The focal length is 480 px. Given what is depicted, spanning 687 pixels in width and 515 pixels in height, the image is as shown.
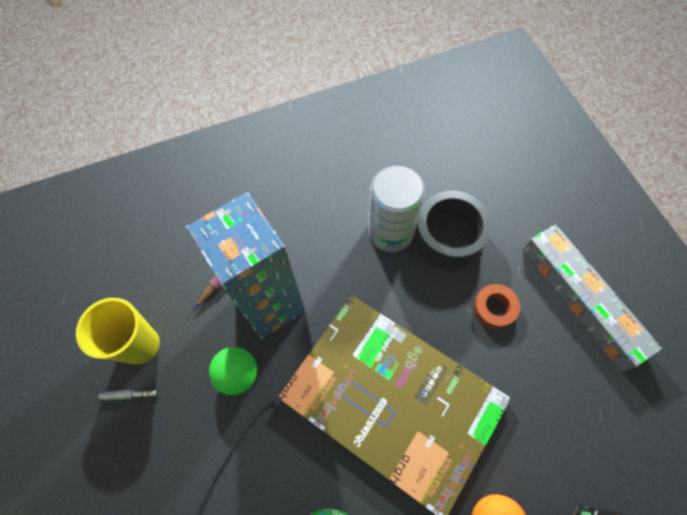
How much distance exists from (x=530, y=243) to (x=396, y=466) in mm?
336

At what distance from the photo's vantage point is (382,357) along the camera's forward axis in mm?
596

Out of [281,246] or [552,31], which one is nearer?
[281,246]

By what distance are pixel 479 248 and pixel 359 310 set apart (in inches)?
6.94

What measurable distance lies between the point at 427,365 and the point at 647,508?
28.9 cm

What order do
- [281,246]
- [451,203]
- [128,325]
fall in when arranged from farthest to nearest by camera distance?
1. [451,203]
2. [128,325]
3. [281,246]

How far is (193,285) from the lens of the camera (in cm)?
66.0

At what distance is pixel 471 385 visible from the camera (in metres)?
0.58

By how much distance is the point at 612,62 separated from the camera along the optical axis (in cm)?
200.1

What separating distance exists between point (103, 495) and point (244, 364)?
223mm

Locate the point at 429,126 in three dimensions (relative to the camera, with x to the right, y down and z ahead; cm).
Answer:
(13.7, -20.9, 75.9)

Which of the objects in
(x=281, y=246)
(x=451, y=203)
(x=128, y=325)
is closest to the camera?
(x=281, y=246)

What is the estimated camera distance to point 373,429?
22.18 inches

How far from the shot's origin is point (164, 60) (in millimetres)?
2054

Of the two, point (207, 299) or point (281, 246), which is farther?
point (207, 299)

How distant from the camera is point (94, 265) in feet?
2.21

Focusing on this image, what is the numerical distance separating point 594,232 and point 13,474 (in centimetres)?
81.4

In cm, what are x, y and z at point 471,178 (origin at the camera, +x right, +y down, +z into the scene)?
(19.3, -11.9, 71.9)

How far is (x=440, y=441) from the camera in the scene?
557mm

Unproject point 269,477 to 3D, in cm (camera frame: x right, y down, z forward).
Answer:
(-8.7, 26.0, 56.3)

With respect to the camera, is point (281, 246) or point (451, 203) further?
point (451, 203)

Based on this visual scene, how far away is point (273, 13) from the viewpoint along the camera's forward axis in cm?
215.4

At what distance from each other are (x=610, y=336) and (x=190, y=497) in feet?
1.77
